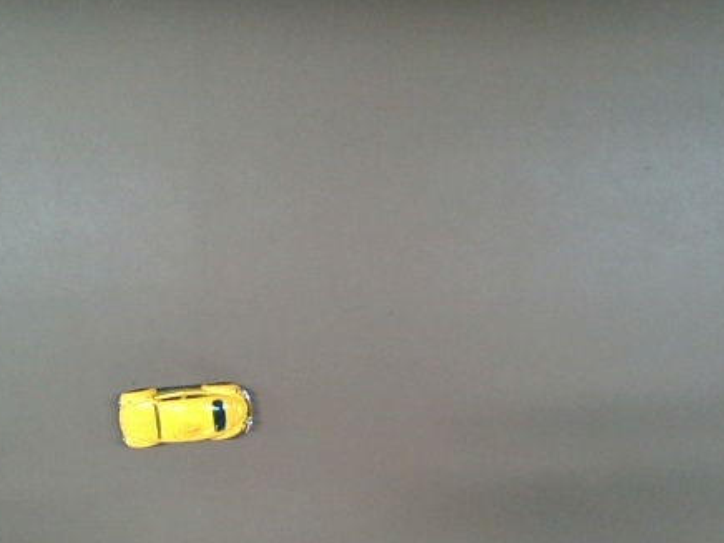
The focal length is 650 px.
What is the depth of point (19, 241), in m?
0.532
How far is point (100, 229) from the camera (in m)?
0.531
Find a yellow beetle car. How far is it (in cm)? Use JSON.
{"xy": [196, 412], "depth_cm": 51.1}
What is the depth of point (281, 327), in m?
0.541
